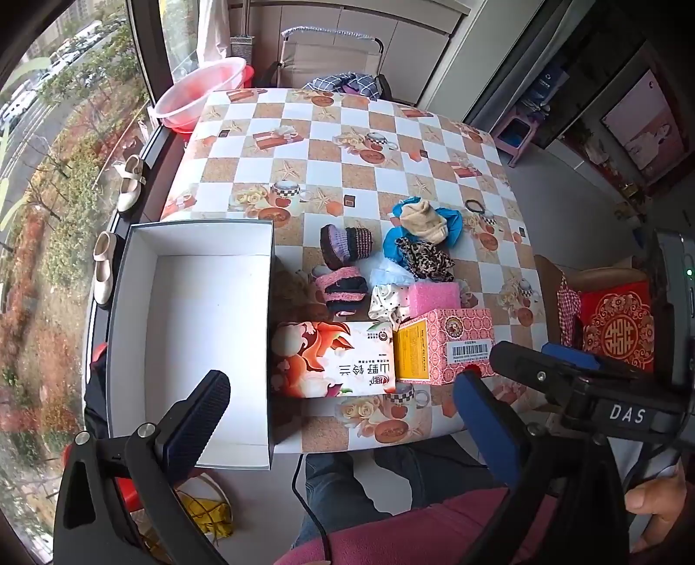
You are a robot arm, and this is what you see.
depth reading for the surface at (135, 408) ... 259 mm.
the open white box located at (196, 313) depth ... 345 mm.
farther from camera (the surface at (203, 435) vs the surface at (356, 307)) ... The surface at (356, 307).
